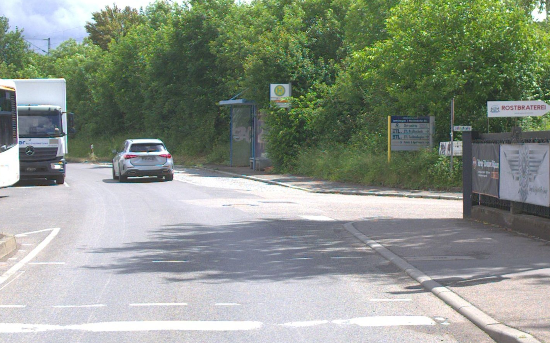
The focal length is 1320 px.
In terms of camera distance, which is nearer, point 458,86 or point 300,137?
point 458,86

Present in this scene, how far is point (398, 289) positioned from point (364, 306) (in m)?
1.15

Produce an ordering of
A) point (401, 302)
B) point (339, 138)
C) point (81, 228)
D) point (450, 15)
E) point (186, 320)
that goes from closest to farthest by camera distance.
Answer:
point (186, 320) < point (401, 302) < point (81, 228) < point (450, 15) < point (339, 138)

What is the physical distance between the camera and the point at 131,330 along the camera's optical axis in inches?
406

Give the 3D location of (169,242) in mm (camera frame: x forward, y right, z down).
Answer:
(18429, -1472, 990)

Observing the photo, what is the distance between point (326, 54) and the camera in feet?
169

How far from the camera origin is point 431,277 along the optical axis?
44.0 feet

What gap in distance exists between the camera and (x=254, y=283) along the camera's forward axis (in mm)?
13524

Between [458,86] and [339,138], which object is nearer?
[458,86]

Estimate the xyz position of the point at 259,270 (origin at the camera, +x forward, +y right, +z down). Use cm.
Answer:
(1483, -17, 110)

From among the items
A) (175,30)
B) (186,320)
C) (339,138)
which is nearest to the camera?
(186,320)

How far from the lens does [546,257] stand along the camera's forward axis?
14.9 meters

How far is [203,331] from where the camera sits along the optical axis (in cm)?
1024

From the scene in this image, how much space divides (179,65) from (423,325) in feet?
192

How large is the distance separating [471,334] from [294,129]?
40008 mm

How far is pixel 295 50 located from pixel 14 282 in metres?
38.0

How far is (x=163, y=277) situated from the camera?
14041mm

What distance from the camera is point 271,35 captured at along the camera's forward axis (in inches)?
2227

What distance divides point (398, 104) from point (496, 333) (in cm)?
3313

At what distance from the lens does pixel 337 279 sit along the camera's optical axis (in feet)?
44.6

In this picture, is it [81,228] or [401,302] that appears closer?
[401,302]

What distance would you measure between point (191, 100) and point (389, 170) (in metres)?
30.4

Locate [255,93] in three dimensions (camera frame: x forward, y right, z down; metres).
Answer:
(53.67, -0.79, -3.15)
